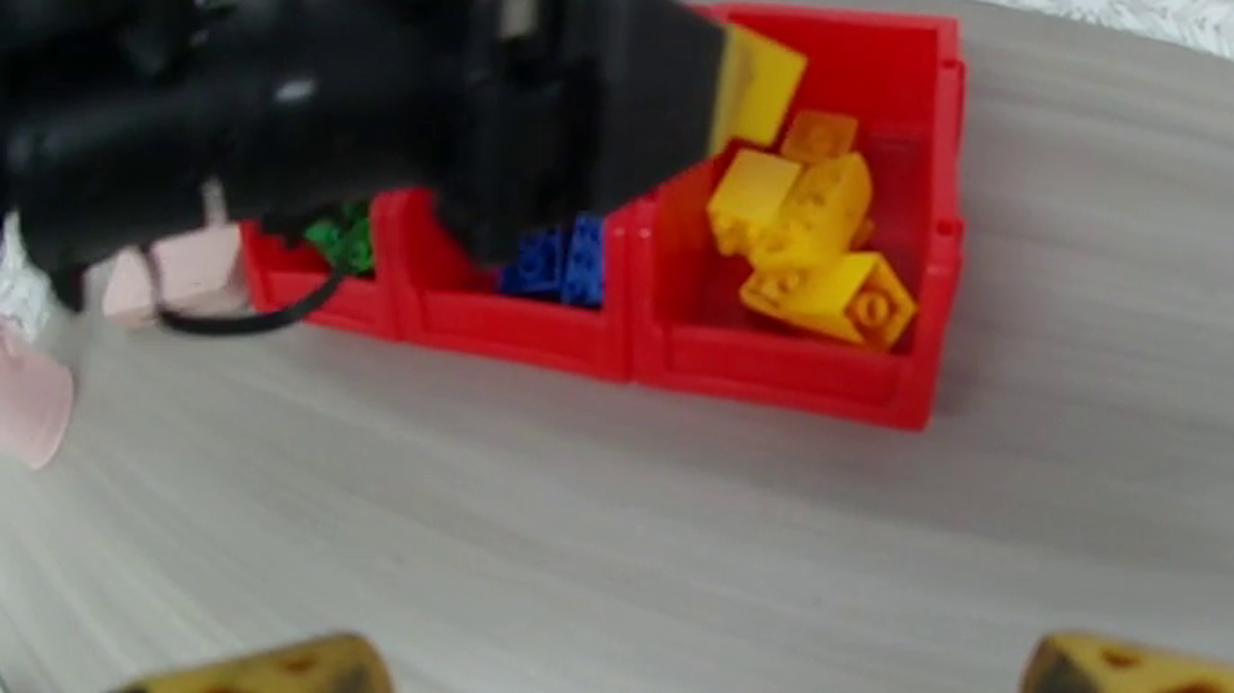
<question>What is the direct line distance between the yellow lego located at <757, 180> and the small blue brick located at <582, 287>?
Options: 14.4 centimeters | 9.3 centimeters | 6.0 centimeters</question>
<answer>9.3 centimeters</answer>
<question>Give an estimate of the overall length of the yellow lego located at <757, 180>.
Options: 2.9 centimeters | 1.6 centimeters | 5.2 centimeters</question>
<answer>5.2 centimeters</answer>
